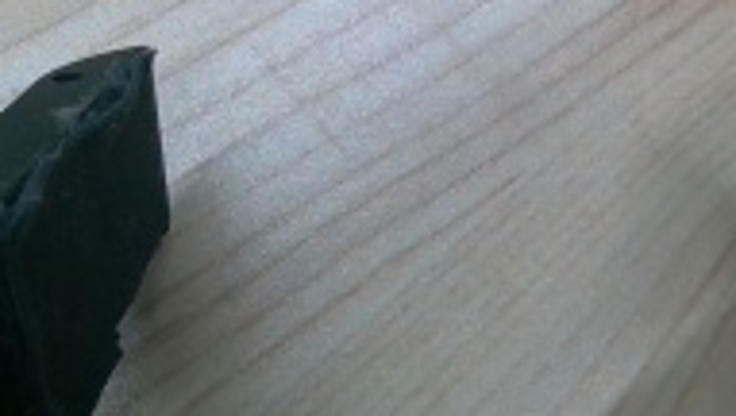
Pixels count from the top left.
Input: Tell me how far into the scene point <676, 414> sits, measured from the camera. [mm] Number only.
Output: 95
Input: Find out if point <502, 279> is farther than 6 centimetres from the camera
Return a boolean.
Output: True
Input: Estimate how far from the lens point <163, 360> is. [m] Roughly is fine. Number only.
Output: 0.10
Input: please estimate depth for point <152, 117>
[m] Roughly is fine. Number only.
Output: 0.09
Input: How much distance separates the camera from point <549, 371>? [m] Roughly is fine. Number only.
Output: 0.10
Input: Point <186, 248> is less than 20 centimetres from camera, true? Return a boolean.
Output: True
